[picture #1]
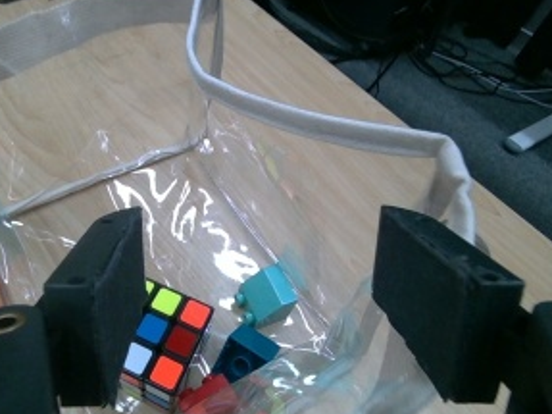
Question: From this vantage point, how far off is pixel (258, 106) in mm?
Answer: around 156 millimeters

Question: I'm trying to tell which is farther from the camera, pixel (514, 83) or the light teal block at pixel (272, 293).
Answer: pixel (514, 83)

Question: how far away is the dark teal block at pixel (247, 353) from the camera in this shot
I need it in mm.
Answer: around 268 millimeters

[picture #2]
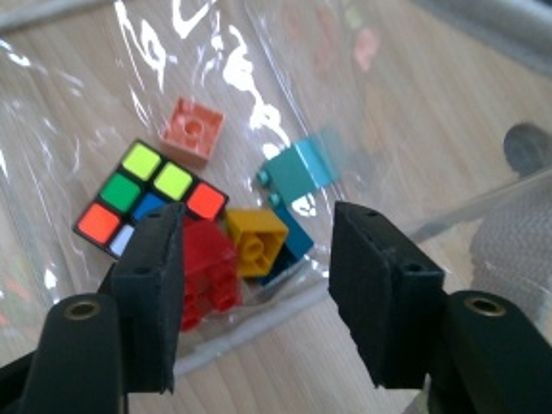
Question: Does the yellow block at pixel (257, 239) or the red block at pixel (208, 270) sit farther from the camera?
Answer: the yellow block

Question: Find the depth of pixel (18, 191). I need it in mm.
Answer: around 230 millimeters

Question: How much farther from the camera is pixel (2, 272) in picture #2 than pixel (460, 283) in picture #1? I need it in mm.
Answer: 146 millimeters

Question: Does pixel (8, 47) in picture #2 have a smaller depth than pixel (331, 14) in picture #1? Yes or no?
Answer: yes

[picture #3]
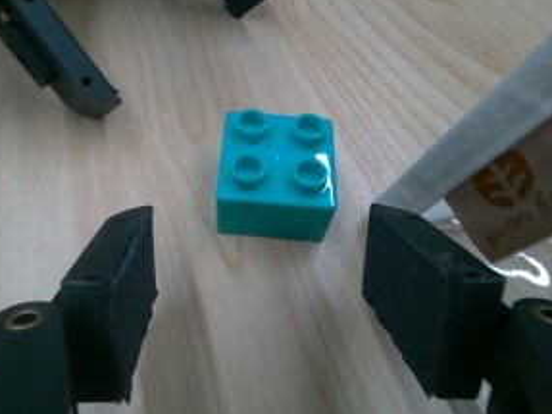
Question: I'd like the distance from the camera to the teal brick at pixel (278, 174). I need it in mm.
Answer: around 112 millimeters

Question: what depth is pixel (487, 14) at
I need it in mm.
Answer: around 198 millimeters

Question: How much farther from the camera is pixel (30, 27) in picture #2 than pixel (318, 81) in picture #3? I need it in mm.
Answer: 90 millimeters

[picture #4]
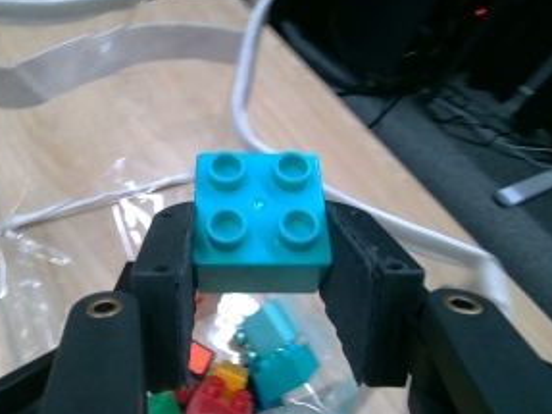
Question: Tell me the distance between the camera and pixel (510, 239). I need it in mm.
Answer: around 1473 millimeters

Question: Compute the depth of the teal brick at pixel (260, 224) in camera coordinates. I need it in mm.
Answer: around 87 millimeters

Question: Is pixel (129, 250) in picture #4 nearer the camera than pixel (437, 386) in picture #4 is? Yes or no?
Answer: no

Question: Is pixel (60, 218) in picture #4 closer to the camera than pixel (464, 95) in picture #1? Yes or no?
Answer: yes

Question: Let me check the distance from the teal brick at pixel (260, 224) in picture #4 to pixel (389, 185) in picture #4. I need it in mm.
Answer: around 408 millimeters

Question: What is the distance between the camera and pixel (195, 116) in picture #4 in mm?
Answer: around 448 millimeters

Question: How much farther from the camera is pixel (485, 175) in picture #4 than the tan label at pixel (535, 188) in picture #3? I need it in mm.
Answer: 1565 millimeters

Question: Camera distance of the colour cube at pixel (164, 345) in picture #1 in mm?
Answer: around 229 millimeters

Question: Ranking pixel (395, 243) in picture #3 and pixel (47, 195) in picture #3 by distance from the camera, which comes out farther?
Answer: pixel (47, 195) in picture #3

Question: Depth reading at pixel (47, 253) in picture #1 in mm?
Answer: around 303 millimeters

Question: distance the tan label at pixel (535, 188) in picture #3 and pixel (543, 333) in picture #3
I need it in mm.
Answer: around 32 millimeters

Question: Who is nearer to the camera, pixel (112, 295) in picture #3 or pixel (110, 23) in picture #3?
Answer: pixel (112, 295) in picture #3

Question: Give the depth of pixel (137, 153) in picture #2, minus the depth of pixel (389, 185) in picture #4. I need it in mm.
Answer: -276 millimeters

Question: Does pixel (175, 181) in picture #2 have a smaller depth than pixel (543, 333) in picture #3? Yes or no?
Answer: no

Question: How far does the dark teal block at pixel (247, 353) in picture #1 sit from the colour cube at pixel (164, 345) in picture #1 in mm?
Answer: around 61 millimeters

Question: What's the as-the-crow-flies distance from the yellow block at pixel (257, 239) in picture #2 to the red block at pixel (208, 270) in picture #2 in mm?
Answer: around 45 millimeters

